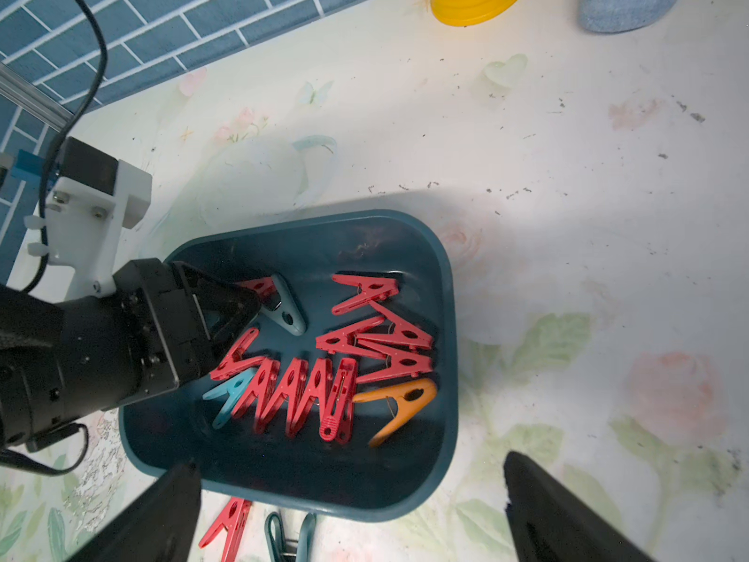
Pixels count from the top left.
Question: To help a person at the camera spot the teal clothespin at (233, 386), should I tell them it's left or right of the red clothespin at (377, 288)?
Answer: Left

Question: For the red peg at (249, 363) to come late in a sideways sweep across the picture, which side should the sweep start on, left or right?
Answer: Right

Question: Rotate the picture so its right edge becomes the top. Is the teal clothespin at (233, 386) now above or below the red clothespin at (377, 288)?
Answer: Below

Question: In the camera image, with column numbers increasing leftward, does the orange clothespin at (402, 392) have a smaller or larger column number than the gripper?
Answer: Smaller

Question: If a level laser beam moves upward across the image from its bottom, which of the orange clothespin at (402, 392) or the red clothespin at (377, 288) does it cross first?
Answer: The orange clothespin

